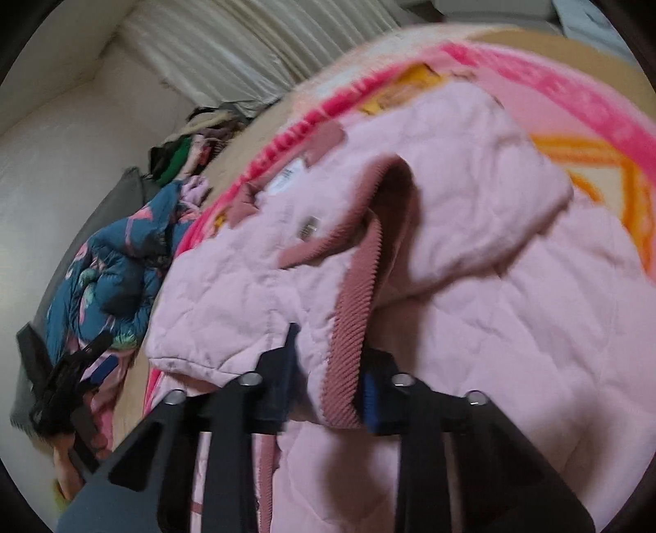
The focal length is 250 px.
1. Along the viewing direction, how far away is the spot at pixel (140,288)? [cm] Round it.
Around 73 cm
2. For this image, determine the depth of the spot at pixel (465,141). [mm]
Around 141 mm
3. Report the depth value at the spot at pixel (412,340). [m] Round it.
Around 0.13 m
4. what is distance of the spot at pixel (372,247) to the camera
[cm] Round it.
Around 11 cm
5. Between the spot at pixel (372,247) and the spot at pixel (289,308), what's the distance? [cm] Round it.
Around 5 cm
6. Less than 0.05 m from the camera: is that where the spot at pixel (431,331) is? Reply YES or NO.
NO
